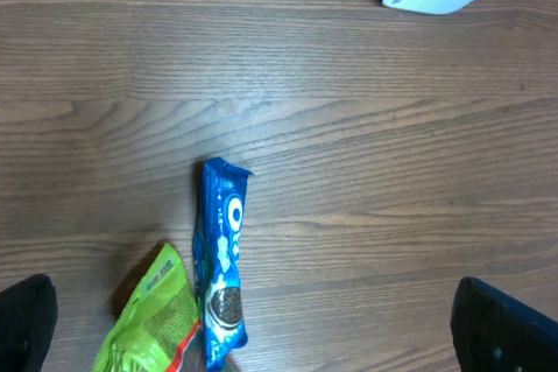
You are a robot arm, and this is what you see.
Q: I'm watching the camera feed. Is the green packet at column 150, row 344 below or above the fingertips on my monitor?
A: Below
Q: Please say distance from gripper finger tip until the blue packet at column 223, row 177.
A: ~23.8cm
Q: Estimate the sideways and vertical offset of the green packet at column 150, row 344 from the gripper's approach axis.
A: 7.9cm left, 19.0cm down
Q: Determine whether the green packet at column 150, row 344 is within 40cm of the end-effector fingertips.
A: Yes
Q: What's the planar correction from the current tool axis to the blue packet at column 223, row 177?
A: 2.3cm left, 8.5cm down
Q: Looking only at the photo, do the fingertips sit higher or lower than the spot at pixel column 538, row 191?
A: Lower
